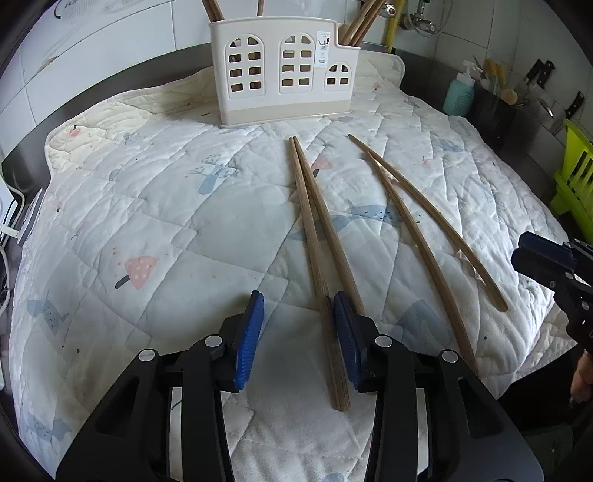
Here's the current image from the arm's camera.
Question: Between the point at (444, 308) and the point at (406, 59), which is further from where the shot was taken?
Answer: the point at (406, 59)

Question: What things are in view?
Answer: Wooden chopsticks, a basket holding more sticks, a quilted mat, gripper jaws, a pump bottle, kitchen utensils and a green slotted container are in view.

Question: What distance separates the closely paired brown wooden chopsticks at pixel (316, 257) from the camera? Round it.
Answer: 14cm

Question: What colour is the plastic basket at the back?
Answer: White

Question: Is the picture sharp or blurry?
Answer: Mostly sharp

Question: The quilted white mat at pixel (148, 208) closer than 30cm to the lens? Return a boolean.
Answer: true

